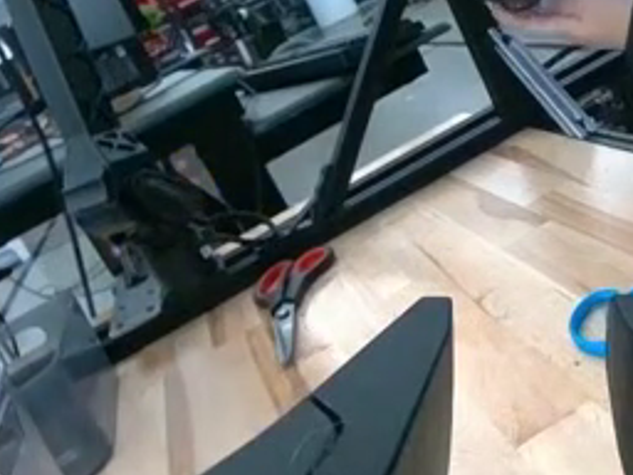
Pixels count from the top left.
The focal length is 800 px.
[INFO] the surface at <320, 350> observed depth: 56.8cm.
[INFO] the surface at <223, 112> observed depth: 113.0cm.
[INFO] the surface at <28, 374> observed depth: 55.7cm.
[INFO] the surface at <105, 144> observed depth: 71.6cm.
[INFO] the surface at <624, 194> observed depth: 53.8cm.
[INFO] the surface at <293, 72> observed depth: 123.3cm.
